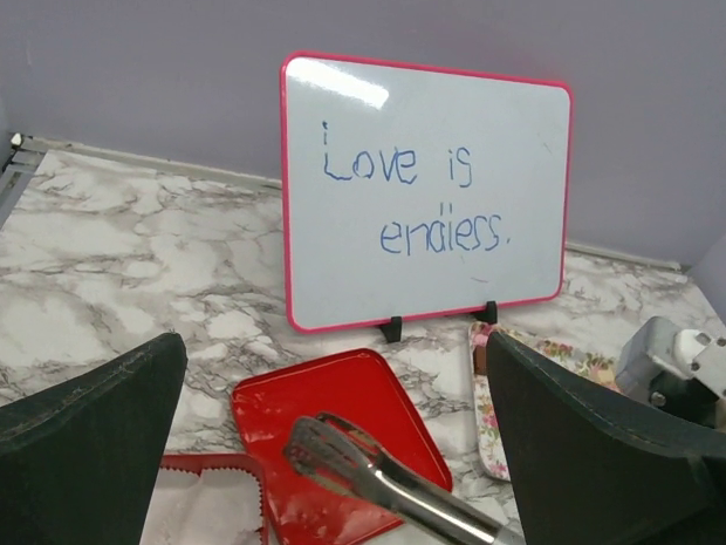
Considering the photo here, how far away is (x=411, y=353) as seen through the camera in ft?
2.036

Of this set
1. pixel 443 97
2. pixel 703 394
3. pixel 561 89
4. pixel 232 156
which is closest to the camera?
pixel 703 394

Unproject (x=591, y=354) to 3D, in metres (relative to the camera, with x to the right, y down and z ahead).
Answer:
(0.318, 0.114, 0.703)

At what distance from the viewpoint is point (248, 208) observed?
2.314ft

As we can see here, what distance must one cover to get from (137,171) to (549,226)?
57.2cm

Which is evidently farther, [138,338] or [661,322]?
[138,338]

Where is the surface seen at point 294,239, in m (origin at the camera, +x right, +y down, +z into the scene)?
(-0.074, -0.035, 0.545)

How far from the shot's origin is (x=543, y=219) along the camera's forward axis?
705 mm

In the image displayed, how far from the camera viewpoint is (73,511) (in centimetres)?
8.8

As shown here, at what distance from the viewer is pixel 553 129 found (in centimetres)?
69.0

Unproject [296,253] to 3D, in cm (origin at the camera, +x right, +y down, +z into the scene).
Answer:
(-7.1, -2.0, 54.9)

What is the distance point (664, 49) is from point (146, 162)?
0.719 meters

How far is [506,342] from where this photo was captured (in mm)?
133

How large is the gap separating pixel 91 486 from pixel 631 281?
95.0 cm

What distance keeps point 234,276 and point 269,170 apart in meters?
0.215

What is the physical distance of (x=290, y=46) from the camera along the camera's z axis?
0.630 m

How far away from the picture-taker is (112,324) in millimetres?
521

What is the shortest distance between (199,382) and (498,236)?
16.25 inches

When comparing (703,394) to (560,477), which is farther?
(703,394)

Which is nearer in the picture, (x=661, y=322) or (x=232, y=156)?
(x=661, y=322)

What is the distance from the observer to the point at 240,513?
428mm

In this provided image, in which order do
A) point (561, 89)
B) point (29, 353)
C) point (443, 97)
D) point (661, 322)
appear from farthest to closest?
point (561, 89), point (443, 97), point (29, 353), point (661, 322)

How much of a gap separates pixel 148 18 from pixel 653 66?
0.659 metres
